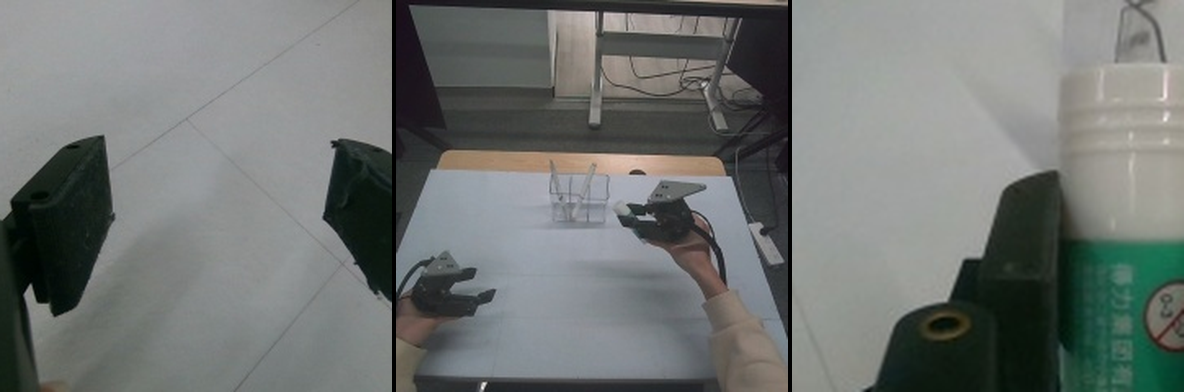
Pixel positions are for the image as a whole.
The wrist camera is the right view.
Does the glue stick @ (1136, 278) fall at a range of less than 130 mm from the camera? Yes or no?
Yes
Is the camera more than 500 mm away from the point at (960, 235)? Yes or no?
No
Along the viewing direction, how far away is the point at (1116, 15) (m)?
Somewhere near 0.23 m.
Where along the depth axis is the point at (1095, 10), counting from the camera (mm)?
Roughly 237 mm.
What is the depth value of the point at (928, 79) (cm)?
Depth: 35 cm.
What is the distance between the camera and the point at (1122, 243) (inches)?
I'd say 3 in.
